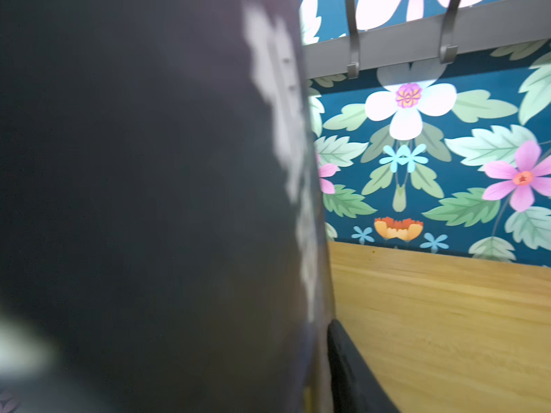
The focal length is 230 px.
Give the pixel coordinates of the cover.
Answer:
(115,179)

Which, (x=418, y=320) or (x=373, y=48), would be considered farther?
(x=373, y=48)

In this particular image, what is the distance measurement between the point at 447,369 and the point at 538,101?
24.8cm

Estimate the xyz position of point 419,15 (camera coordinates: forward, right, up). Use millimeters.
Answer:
(215, 139, 173)

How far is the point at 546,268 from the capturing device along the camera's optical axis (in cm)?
19.6

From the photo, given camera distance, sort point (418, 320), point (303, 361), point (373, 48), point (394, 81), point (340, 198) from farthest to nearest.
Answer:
point (340, 198) → point (394, 81) → point (373, 48) → point (418, 320) → point (303, 361)

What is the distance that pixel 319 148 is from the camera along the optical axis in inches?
12.77

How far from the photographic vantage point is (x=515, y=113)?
22.4 cm

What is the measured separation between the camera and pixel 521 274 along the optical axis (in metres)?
0.20

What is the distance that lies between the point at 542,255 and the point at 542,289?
14.2 cm

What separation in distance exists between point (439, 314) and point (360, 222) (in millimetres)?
180

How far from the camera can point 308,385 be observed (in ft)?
0.23

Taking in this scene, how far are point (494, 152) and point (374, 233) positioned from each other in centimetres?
16.5

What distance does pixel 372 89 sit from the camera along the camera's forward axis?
263 mm

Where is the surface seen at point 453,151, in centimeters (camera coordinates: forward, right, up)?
(26.2, 20.5, 5.9)

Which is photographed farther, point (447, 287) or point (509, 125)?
point (509, 125)

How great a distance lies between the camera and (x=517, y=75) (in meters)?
0.21

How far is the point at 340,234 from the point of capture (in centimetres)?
37.8
